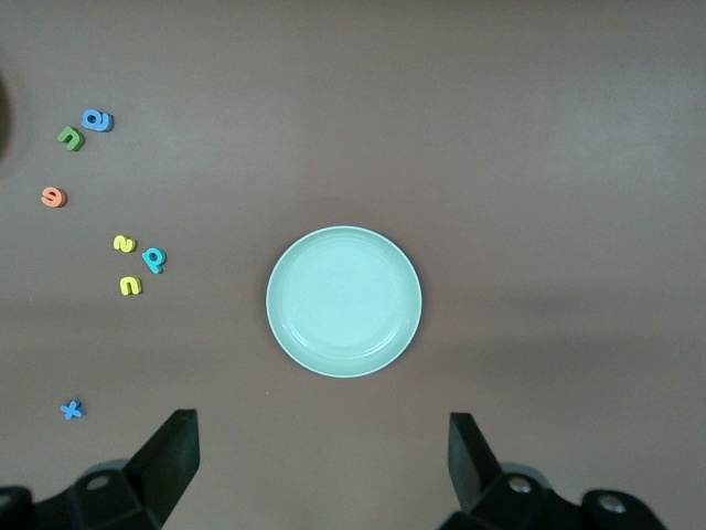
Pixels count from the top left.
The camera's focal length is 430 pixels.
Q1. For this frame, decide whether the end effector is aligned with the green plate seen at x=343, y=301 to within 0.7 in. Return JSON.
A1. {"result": false}

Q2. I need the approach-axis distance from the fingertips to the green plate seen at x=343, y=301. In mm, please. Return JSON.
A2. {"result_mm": 399}

